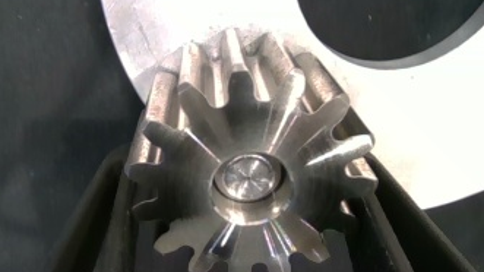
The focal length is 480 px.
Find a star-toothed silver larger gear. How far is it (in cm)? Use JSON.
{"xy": [249, 152], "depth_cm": 9.1}
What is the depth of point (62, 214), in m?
0.15
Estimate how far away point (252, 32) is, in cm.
10.9
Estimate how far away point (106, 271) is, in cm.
8.1
